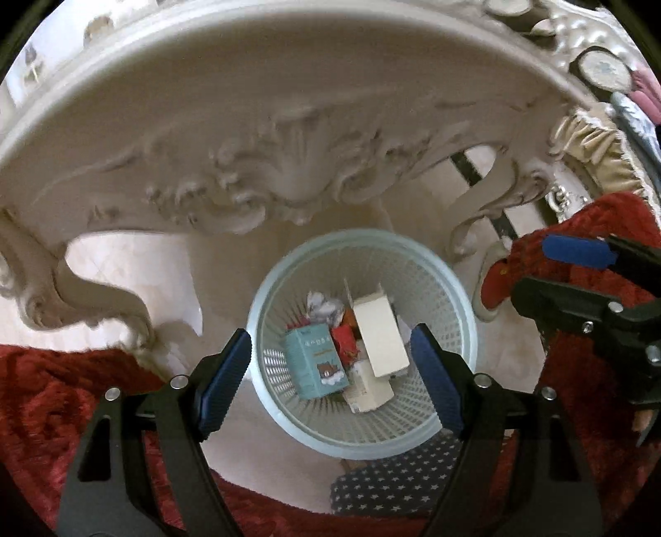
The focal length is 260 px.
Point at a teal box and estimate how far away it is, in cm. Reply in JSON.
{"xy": [315, 359], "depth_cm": 28.2}
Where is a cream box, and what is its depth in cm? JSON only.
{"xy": [380, 335], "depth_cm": 30.3}
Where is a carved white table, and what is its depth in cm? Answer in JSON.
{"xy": [256, 136], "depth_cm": 14.2}
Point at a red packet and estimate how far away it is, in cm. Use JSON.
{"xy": [345, 340], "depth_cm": 31.5}
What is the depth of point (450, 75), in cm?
12.7
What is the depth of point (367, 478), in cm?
23.4
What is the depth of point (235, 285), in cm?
49.3
